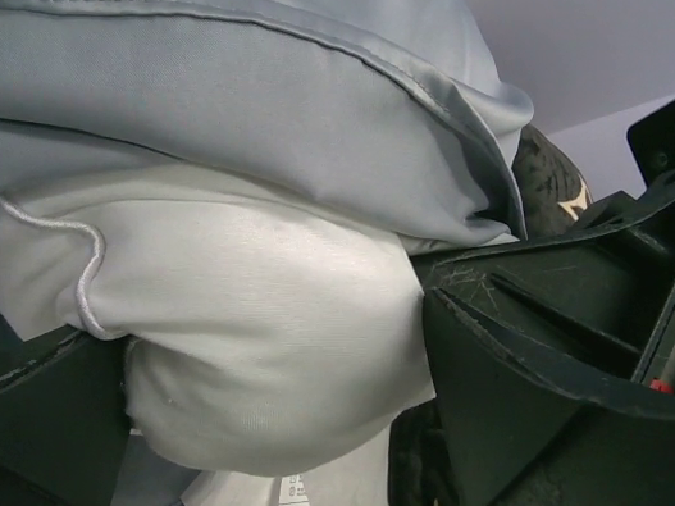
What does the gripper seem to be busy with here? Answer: Handling soft fabric
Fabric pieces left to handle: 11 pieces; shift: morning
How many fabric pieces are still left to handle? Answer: 11 pieces
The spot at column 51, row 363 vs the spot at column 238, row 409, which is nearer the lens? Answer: The spot at column 51, row 363.
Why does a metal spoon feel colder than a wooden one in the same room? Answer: Metal conducts heat away from your hand faster than wood does.
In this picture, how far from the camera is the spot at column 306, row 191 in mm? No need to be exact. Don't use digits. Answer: One hundred ten millimetres.
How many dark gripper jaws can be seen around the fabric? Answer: Two dark gripper jaws can be seen.
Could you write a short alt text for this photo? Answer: A close-up of white and grey fabric bunched up between the dark jaws of a gripper.
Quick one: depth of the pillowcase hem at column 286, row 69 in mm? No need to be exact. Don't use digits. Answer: One hundred three millimetres.
